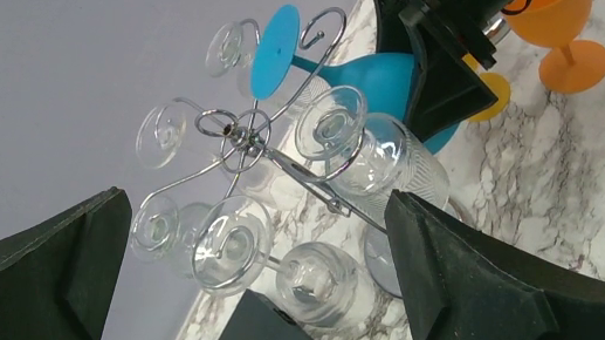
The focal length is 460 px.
**Question:** How much left-right adjustment before the fingers are lined up with the orange goblet at (x=556, y=15) (centimeters)? Digits only. Count right as positive.
**Answer:** 27.6

**Question:** Robot, how far forward along the approach axis is the orange goblet at (x=556, y=15) from your fingertips (centimeters)? Digits only.
**Answer:** 29.5

